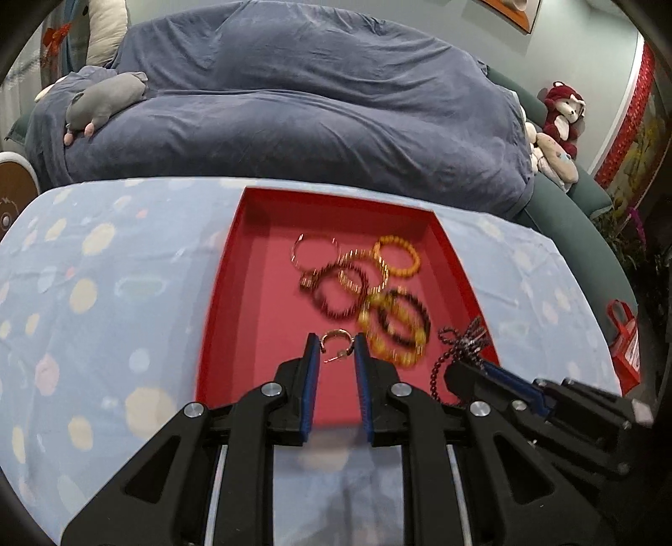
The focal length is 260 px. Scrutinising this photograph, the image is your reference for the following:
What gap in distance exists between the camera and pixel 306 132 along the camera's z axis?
694 millimetres

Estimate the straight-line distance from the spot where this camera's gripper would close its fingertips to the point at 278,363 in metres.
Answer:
0.099

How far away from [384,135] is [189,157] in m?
0.630

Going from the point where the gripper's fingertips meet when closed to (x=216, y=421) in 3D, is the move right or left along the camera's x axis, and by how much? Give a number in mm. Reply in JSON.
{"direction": "left", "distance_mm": 39}

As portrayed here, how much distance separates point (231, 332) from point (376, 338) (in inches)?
5.22

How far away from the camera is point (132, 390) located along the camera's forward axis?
152 millimetres

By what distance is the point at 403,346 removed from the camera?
238 mm

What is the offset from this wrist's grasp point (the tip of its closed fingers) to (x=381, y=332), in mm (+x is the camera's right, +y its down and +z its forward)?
(44, 23, 114)

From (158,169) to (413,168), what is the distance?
0.842 m

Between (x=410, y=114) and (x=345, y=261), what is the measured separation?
3.254 ft

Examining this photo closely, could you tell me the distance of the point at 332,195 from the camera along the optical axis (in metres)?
0.293

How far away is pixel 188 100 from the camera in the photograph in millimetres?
737

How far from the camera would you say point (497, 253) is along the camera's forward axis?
0.379 m

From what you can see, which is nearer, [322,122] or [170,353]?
[170,353]

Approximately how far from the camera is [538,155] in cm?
117.4

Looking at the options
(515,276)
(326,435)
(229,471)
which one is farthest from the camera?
(515,276)

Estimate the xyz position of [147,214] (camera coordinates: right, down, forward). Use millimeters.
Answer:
(-260, -80, 281)

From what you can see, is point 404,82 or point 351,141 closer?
point 351,141

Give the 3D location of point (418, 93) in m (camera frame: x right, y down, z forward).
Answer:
(0.378, -0.816, 0.923)

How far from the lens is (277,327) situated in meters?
0.227

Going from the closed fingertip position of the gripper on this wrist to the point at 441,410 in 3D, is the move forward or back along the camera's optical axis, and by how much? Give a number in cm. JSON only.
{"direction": "back", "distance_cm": 6.3}

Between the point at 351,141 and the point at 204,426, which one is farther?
the point at 351,141

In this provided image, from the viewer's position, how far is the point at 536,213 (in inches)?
34.16

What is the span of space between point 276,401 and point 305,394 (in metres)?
0.010

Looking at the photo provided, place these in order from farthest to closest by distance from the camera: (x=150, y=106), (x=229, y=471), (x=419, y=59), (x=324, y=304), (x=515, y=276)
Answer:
1. (x=419, y=59)
2. (x=150, y=106)
3. (x=515, y=276)
4. (x=324, y=304)
5. (x=229, y=471)

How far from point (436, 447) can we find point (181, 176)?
874 millimetres

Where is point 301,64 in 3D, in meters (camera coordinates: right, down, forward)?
(-0.146, -0.886, 0.824)
